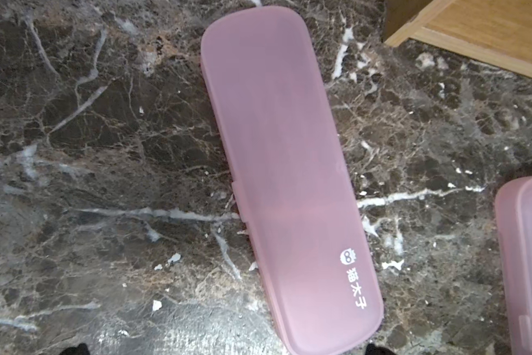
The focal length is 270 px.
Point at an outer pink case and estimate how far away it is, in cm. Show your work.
Position in the image: (294, 196)
Endpoints: (243, 10), (337, 353)
Apparent span = sqrt((337 - 243)^2 + (353 - 10)^2) = 356 px
Real span ≈ 22.0 cm
Distance from the camera = focal length * real span / apparent span = 270 * 22.0 / 356 = 16.7 cm
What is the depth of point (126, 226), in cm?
17.6
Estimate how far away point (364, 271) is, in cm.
18.1
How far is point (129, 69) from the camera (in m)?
0.179
